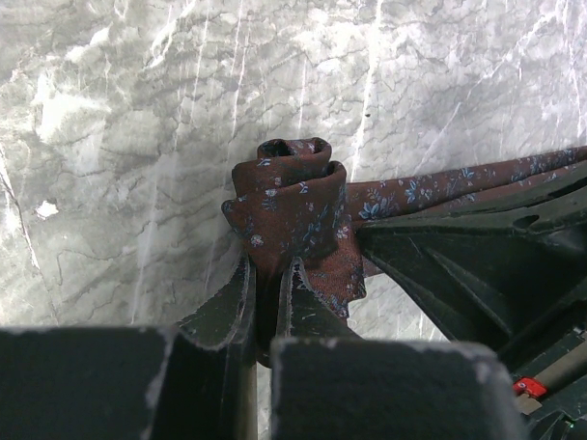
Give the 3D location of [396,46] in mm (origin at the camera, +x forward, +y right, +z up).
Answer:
(218, 60, 100)

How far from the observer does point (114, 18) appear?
0.138 m

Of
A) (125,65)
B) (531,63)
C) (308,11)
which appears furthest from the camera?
(531,63)

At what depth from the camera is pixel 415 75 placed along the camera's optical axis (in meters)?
0.229

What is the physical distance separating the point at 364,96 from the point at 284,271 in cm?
12.7

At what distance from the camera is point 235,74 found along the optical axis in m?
0.166

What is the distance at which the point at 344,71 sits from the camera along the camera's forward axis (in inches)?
7.82

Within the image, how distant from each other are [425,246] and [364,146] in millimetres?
74

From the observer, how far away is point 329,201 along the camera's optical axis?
0.478 ft

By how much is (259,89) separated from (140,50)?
52mm

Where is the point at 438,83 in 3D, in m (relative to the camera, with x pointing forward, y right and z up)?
(0.241, 0.093, 0.088)

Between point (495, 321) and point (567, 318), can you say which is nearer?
point (567, 318)

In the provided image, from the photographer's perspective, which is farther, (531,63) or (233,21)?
(531,63)

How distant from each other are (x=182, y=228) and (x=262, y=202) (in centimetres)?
5.3

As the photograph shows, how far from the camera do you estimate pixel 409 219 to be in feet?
0.566

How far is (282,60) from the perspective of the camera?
17.8 centimetres

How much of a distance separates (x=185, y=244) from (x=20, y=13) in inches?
3.86

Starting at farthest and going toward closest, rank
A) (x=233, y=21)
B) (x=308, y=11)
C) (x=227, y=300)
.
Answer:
(x=308, y=11), (x=233, y=21), (x=227, y=300)

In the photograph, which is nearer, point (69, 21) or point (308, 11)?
point (69, 21)

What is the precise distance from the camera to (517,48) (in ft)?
0.946

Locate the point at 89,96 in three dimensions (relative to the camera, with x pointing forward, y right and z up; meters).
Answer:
(0.136, -0.075, 0.045)

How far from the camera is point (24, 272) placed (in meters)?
0.130

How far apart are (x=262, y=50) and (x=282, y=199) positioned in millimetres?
85
